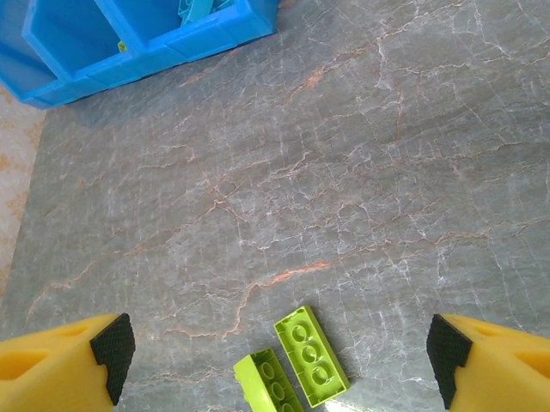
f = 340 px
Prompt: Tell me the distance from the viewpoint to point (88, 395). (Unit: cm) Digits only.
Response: 7.3

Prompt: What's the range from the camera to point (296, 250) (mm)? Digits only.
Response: 282

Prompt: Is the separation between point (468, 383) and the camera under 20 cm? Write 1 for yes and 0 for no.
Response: 1

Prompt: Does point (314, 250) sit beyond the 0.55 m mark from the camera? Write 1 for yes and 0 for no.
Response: 0

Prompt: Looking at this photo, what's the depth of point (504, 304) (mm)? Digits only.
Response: 201

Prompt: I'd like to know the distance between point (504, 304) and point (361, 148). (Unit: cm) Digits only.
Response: 14.3

